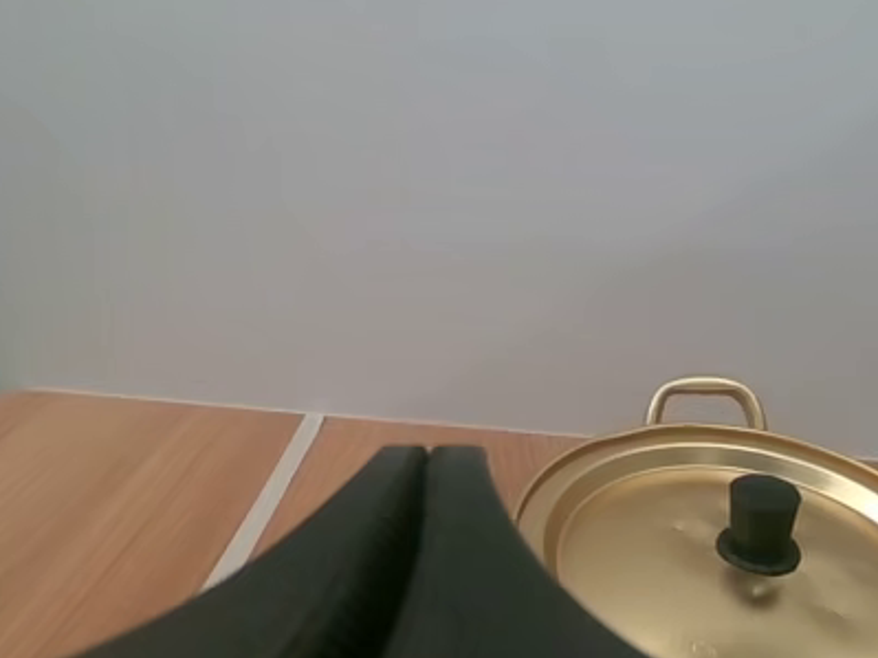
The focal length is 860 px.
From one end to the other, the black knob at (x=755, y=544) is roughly 0.031m.
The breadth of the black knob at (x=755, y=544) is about 0.020m.
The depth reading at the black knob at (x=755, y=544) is 0.282m.
